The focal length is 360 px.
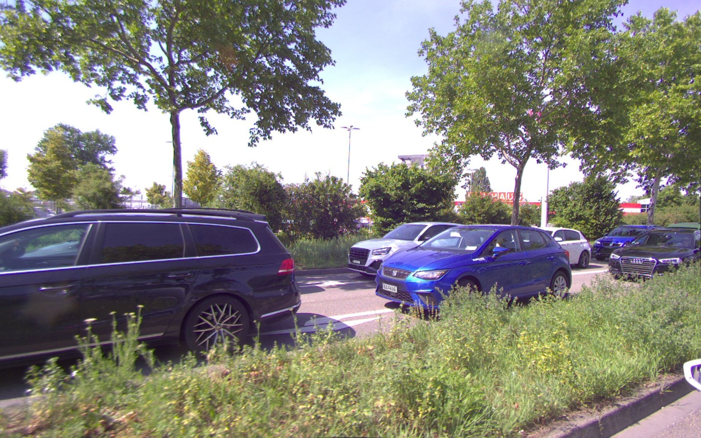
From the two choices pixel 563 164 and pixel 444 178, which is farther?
pixel 444 178

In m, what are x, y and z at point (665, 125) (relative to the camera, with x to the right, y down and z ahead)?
(18.47, -5.49, 21.25)

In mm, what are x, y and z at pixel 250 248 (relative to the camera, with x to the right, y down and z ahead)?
(-1173, 298, 4115)

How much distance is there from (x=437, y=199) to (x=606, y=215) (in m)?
20.3

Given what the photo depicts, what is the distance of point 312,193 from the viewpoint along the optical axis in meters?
20.6

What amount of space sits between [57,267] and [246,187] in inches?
533

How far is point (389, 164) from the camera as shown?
23719 millimetres

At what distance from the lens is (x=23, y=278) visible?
9.67 feet

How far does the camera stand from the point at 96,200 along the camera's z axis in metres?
15.1

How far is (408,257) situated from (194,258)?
10.9 feet

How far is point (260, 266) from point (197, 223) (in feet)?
2.67

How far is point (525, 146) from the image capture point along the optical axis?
17.2 meters

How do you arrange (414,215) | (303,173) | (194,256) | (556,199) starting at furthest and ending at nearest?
(556,199), (414,215), (303,173), (194,256)

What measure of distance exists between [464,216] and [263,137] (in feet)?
64.3

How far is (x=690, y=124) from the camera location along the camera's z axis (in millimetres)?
20165

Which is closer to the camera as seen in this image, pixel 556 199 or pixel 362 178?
pixel 362 178

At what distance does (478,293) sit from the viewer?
566 cm

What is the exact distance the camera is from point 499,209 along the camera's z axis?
89.6 feet

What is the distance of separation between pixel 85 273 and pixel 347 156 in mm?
40970

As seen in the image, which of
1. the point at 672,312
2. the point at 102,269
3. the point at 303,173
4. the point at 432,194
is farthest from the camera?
the point at 432,194

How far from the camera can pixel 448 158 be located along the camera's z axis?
2095cm

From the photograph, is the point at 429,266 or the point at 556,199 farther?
the point at 556,199

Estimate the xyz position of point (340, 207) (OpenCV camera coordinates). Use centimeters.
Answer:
(-77, -81, 2099)
